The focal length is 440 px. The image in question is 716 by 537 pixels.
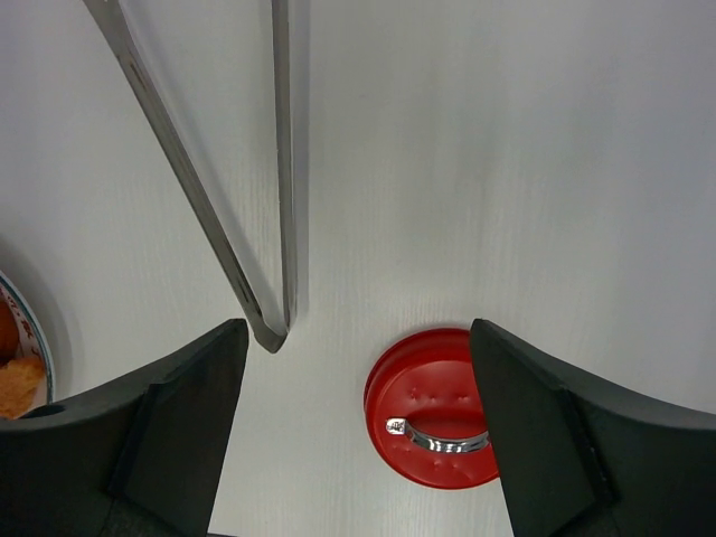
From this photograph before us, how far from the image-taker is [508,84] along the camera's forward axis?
9.28 inches

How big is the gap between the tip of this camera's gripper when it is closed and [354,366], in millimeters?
148

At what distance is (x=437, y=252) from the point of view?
265 mm

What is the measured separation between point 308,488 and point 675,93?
33.9 centimetres

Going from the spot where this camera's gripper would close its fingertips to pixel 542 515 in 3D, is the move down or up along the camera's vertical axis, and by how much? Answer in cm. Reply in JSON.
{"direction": "down", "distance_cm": 3.2}

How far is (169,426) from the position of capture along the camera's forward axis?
0.091 m

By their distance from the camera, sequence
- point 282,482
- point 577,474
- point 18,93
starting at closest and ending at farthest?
1. point 577,474
2. point 18,93
3. point 282,482

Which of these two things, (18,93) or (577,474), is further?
(18,93)

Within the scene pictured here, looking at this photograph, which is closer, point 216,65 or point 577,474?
point 577,474

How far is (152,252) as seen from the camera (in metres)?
0.284

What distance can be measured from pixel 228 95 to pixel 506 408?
22.8 centimetres

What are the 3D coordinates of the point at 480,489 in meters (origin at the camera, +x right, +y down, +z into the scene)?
(0.083, 0.152, 0.307)

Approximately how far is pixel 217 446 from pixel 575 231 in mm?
223

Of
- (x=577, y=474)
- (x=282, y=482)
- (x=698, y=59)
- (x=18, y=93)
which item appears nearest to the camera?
(x=577, y=474)

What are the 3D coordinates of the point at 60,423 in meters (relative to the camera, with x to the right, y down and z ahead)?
(-0.045, 0.022, 0.065)

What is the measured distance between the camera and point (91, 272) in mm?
293

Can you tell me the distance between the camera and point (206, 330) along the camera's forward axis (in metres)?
0.296

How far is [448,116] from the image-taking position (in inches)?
9.59

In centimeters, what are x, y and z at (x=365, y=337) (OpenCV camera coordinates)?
(0.2, 4.1, 28.5)

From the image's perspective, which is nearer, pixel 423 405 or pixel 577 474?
pixel 577 474

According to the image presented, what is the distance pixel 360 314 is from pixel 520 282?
0.100 meters

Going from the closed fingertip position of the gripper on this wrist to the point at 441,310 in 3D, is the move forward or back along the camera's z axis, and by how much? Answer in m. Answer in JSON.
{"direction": "forward", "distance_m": 0.125}

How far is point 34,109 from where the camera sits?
0.267 m

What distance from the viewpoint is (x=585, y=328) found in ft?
0.879

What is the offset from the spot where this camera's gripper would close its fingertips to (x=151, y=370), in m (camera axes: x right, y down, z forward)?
(-0.046, 0.003, -0.051)

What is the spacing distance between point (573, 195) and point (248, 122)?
192mm

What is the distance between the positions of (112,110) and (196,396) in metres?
0.232
